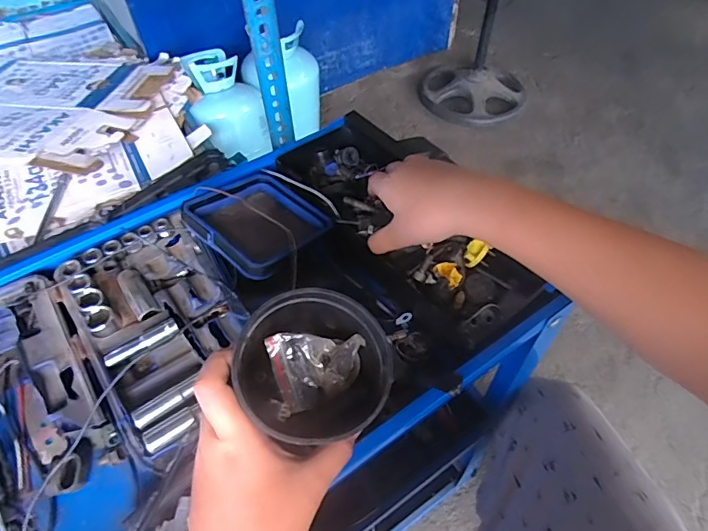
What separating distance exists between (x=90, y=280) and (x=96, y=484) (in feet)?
0.603

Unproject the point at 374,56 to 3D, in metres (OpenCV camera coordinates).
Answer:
(0.075, -0.772, 1.738)

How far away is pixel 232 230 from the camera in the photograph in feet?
1.517

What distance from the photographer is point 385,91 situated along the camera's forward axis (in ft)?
5.774

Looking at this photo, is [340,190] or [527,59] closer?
[340,190]

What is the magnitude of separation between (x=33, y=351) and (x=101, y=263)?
96 mm

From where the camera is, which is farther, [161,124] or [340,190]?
[161,124]

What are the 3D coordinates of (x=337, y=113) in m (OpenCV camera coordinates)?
(-0.061, -0.547, 1.691)

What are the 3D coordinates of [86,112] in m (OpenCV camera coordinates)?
(-0.652, -0.373, 1.146)

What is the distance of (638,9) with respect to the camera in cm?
194.4

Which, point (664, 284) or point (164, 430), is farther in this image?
point (164, 430)

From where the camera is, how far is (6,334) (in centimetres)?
44.4

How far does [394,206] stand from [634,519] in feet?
1.171

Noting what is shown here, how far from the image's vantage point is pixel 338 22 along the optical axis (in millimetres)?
1577

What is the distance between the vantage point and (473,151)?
1.567 m

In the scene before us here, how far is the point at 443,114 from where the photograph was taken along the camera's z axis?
5.452ft

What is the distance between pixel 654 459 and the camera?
1.011 m

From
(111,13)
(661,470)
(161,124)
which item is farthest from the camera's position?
(111,13)

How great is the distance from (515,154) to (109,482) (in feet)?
5.264

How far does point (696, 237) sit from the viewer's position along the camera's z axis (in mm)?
1436

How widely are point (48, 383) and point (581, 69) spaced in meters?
1.919

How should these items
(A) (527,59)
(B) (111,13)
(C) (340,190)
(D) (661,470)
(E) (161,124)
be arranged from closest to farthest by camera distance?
(C) (340,190) → (D) (661,470) → (E) (161,124) → (B) (111,13) → (A) (527,59)

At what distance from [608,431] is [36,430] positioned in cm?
55.5
